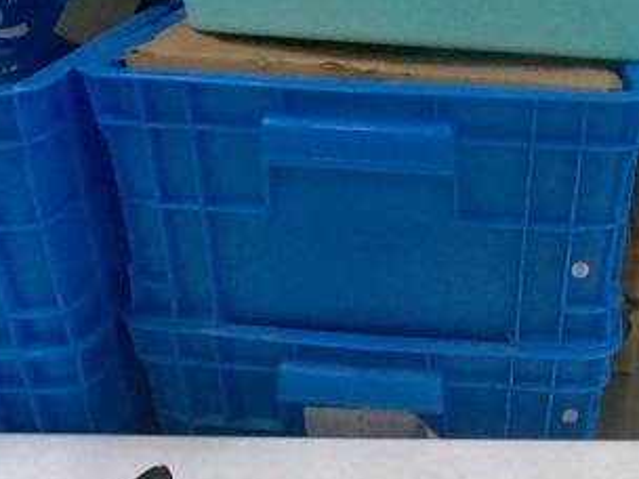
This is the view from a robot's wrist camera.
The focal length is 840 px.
Question: how far away is the spot at pixel (192, 213) from the camera in this shot
Answer: about 50.9 centimeters

Question: What's the depth to the spot at pixel (331, 274)?
Answer: about 51.2 centimeters

Question: How far from the spot at pixel (358, 169) is the spot at pixel (541, 372)?
Answer: about 17.4 centimeters

Question: is the spot at pixel (358, 169) further away than 24 centimeters from cam
(yes/no)
Answer: yes

Question: What's the straight distance from the spot at pixel (331, 274) over to the spot at pixel (192, 213)?
Answer: about 8.7 centimeters

Question: How far back from the lens is the spot at pixel (495, 301)?
Answer: about 50.0 centimeters

Question: Report the depth value at the spot at pixel (541, 372).
Answer: about 51.0 centimeters

